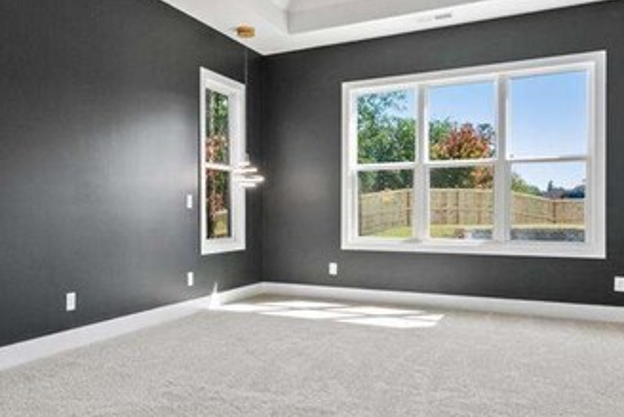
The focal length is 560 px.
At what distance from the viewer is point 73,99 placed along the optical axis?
3.98m

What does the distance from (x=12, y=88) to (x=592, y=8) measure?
5.08 metres

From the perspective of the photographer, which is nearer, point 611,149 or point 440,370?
point 440,370

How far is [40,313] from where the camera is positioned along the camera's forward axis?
3.65 meters

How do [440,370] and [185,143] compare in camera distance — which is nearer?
[440,370]

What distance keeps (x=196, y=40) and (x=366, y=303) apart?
10.9 ft

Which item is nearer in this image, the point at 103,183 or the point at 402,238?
the point at 103,183

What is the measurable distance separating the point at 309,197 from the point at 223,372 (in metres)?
3.48

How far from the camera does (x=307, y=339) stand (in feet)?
14.5

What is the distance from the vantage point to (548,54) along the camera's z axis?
18.8 feet

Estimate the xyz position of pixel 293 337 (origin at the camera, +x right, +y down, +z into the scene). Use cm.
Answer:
(-17, 103, 446)

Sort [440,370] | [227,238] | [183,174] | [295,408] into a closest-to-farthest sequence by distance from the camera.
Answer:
[295,408], [440,370], [183,174], [227,238]

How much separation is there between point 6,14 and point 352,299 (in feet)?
14.8

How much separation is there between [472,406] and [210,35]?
4386 millimetres

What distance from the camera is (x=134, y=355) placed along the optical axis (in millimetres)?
3762

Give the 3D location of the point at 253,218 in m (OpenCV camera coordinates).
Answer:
(-0.73, 0.12, 6.71)

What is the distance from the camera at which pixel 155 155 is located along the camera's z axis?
490 centimetres

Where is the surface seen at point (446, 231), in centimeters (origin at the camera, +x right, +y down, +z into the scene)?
(136, 25, 622)

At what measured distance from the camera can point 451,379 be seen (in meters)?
3.50

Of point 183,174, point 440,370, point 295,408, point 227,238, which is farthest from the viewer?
point 227,238

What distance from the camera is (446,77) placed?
6.11 meters

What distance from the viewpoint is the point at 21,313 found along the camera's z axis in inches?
138

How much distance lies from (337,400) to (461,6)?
153 inches
